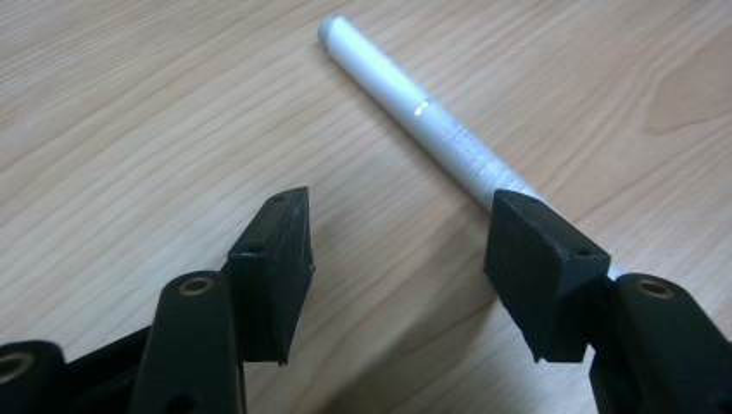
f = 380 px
Prompt: Tell me how far into the scene the white pen near x=423, y=116 sits, measured from the camera.
Response: 11.4 cm

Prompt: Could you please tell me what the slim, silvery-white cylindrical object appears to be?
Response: It appears to be a pen or marker.

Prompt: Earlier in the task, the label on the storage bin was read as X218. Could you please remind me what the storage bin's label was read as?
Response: The storage bin's label was read as X218.

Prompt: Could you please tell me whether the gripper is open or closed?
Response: The gripper is open, with a clear gap between its two fingers.

Prompt: does the point at x=601, y=69 sit closer to the lens than the point at x=667, y=276 does
Response: No

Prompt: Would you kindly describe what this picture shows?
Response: The picture shows a black two-fingered gripper over a light wood-grain surface, with a silvery-white pen-like object lying partly behind the right finger.

